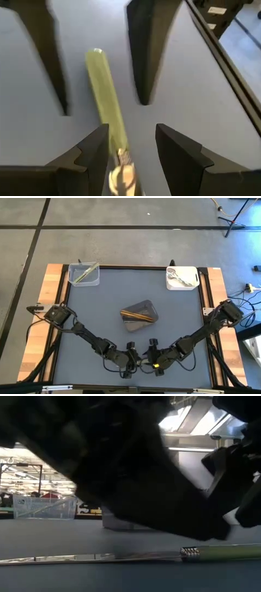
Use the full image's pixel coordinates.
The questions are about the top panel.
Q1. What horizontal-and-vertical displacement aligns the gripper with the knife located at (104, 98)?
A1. Move the gripper 0.7 inches to the left and 0.4 inches up.

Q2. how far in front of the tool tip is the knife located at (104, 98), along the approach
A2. About 1.2 inches, forward only.

